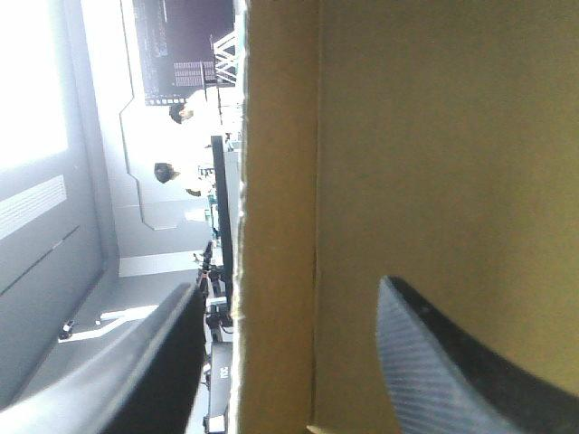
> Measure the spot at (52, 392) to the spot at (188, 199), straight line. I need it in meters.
Roughly 5.328m in a straight line.
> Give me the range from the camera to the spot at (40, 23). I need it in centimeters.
405.6cm or so.
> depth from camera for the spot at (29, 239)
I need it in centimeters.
381.4cm.
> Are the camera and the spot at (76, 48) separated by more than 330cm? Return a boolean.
True
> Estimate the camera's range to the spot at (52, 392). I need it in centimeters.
Roughly 6.9cm.
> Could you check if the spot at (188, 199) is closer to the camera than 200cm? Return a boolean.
False
